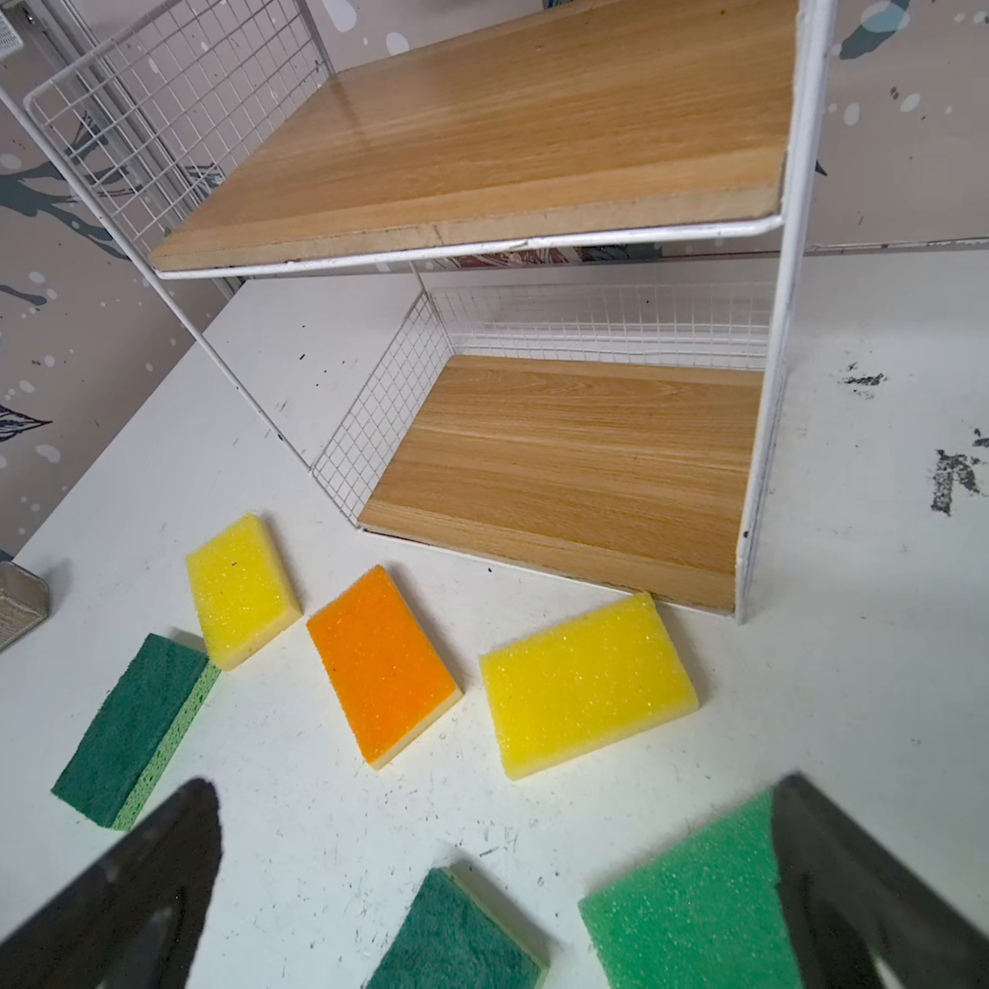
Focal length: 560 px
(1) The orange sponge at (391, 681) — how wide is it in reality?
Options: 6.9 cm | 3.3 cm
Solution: 6.9 cm
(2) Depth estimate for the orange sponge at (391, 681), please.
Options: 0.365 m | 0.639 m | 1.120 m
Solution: 0.365 m
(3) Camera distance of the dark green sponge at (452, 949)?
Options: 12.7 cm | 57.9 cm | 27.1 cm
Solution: 27.1 cm
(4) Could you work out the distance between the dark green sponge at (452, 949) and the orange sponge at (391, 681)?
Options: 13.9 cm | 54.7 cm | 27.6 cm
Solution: 13.9 cm
